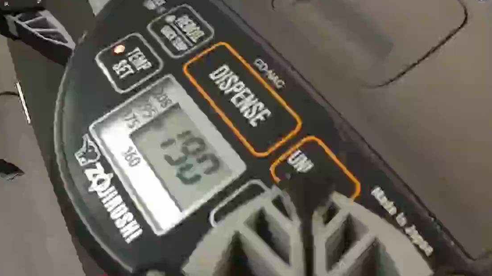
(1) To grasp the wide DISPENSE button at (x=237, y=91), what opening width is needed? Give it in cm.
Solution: It's about 1.9 cm across.
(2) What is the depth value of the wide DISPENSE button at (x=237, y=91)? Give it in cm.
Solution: About 13.9 cm.
